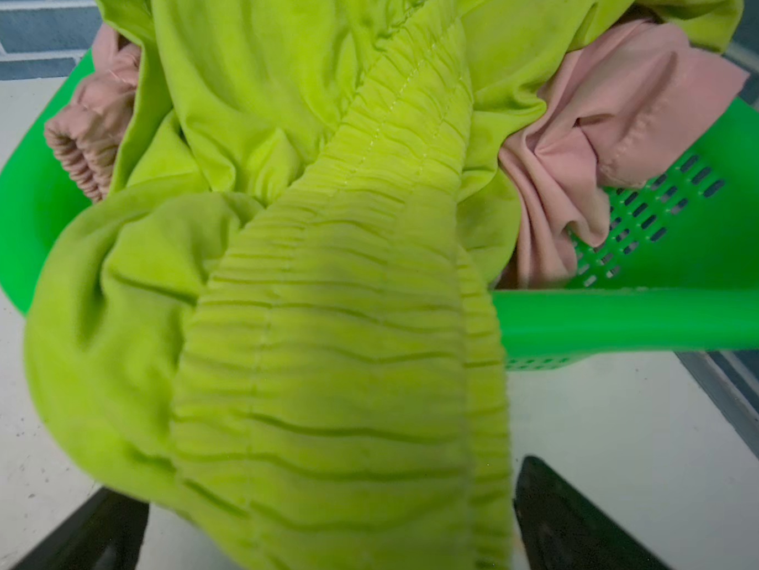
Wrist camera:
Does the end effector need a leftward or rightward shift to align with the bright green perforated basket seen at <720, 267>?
Right
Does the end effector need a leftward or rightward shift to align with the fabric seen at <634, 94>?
Right
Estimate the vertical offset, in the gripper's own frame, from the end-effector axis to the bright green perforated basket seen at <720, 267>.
0.024 metres up
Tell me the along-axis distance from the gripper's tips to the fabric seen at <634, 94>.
Approximately 0.105 metres
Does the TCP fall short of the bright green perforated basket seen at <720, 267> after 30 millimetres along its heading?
Yes
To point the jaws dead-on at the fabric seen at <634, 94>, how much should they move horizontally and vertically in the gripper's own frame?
0.131 metres right / 0.076 metres up
